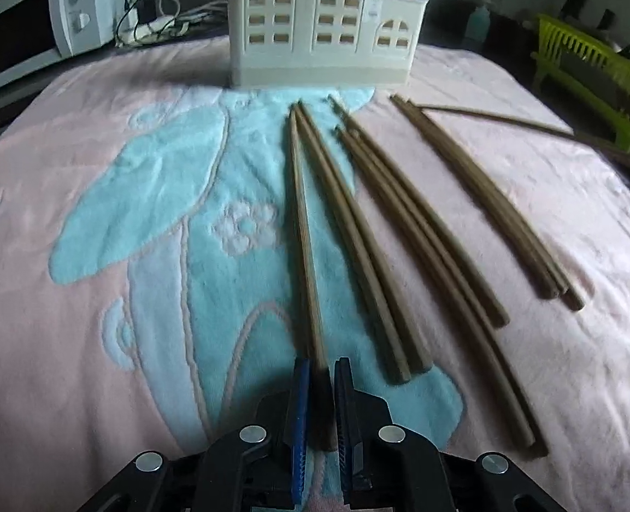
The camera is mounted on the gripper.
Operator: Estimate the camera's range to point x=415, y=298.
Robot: Point x=415, y=298 sits about 15.4 cm away.
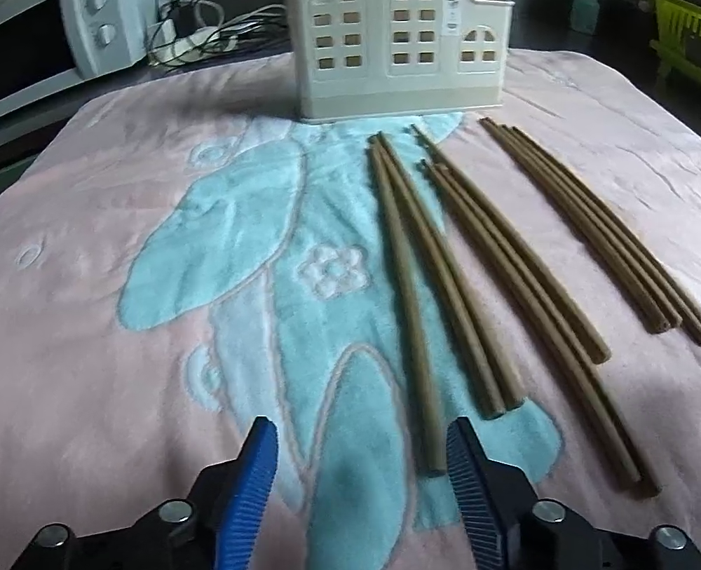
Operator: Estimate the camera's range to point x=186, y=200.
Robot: Point x=186, y=200 sits about 28.2 cm away.
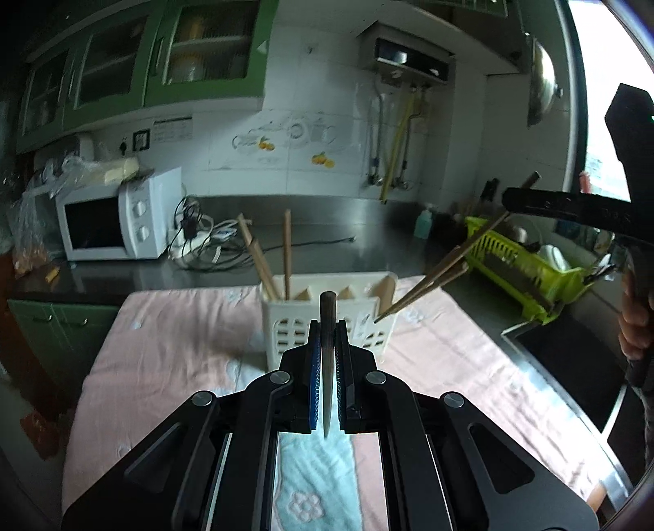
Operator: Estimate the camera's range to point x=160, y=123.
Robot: Point x=160, y=123 sits about 72.3 cm away.
